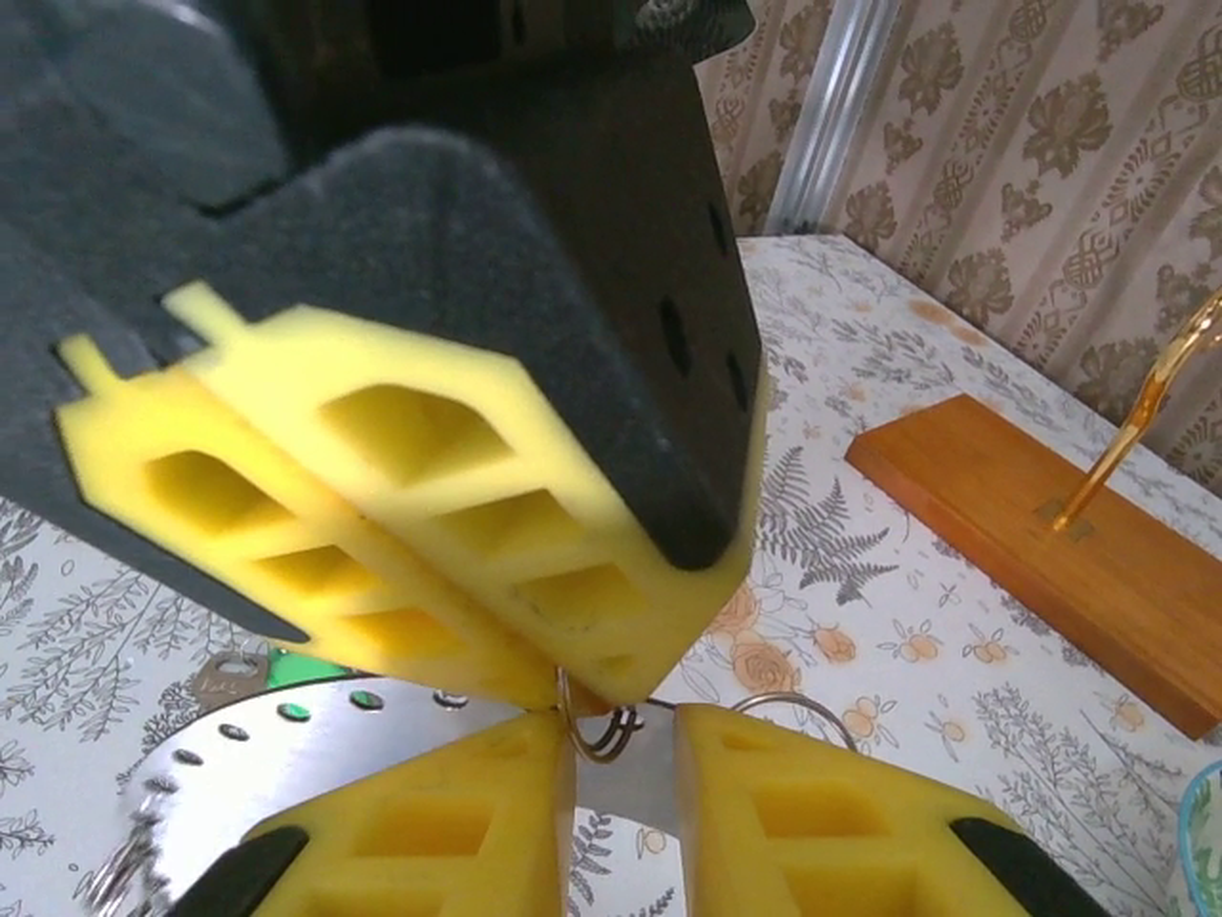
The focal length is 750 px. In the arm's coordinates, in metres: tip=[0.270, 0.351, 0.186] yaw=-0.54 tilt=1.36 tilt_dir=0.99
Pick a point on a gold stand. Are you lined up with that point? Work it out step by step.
Gold stand: pixel (1121, 583)
Spot straight below the gripper: (626, 742)
Error right in the picture: about 0.288 m
Error up in the picture: about 0.203 m
Picture right, in the arm's axes = (cos(yaw), sin(yaw)) = (cos(-0.54), sin(-0.54)) = (0.858, -0.514)
Picture up, in the arm's axes = (-sin(yaw), cos(yaw)) = (0.514, 0.858)
Move = error right * picture right + error up * picture up = 0.288 * (0.858, -0.514) + 0.203 * (0.514, 0.858) = (0.351, 0.026) m
Target = tip + move = (0.270, 0.351) + (0.351, 0.026) = (0.621, 0.377) m
Distance to move = sqrt(0.351^2 + 0.026^2) = 0.352 m
Lined up (within 0.02 m)? 0.352 >= 0.02, so no
